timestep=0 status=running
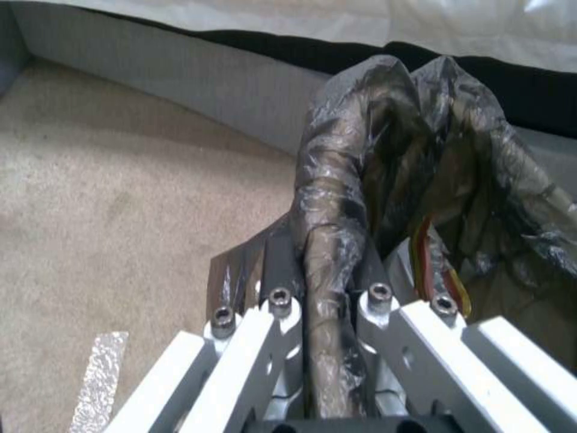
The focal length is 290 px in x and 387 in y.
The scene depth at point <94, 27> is 62.7 cm.
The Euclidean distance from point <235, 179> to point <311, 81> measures 22.9 cm.
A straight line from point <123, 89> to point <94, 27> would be 11.6 cm long.
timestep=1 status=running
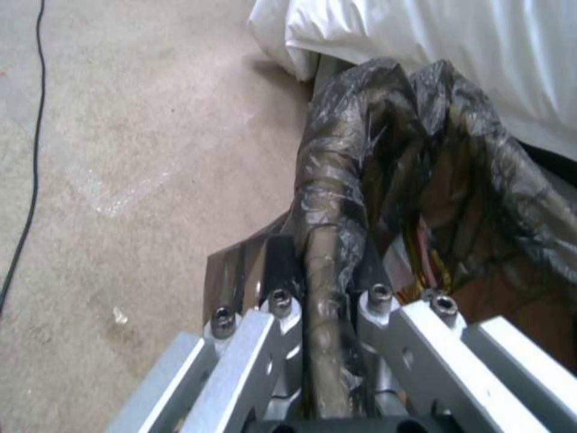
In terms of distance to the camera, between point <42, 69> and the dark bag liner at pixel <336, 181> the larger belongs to point <42, 69>.
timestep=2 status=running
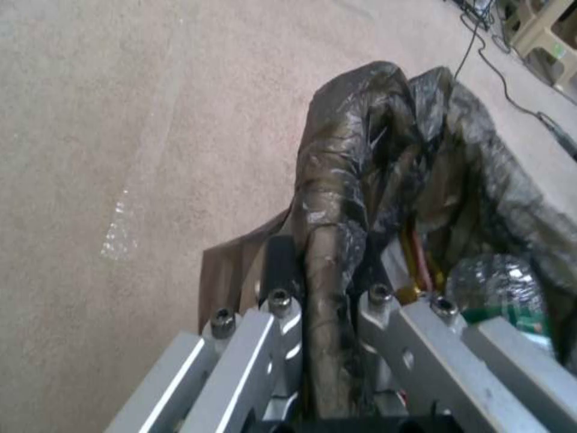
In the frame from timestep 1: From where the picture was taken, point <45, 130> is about 63.6 cm away.
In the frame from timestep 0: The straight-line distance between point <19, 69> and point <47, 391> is 55.6 cm.
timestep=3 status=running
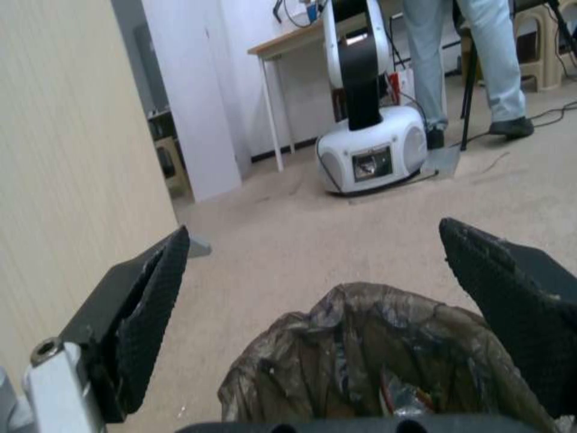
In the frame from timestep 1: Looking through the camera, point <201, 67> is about 89.3 cm away.
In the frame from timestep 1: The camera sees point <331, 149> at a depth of 14.2 cm.
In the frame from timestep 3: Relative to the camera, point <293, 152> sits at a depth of 250.7 cm.
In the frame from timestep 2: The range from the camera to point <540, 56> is 163.9 cm.
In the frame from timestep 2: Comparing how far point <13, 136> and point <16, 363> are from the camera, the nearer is point <16, 363>.
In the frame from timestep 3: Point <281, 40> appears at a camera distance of 188.6 cm.
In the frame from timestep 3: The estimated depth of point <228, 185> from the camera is 231.0 cm.
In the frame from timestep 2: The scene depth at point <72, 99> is 55.1 cm.
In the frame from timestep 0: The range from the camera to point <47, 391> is 41.8 cm.
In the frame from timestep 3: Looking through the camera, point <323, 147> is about 144.6 cm away.
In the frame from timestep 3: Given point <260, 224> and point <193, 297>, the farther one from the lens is point <260, 224>.
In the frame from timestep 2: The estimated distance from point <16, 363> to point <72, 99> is 36.2 cm.
